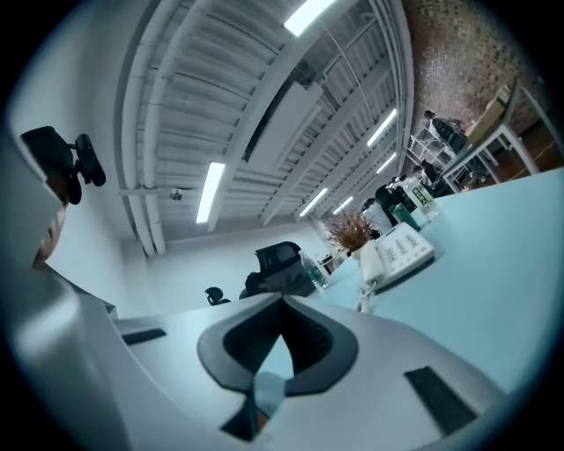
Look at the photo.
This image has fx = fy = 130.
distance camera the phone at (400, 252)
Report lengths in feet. around 0.8 feet
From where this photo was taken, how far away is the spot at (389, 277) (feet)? around 0.7 feet
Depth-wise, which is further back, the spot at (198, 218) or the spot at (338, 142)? the spot at (338, 142)
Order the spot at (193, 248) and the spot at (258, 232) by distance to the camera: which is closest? the spot at (193, 248)
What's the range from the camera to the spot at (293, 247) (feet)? around 3.0 feet
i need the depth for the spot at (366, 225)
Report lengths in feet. around 1.5 feet
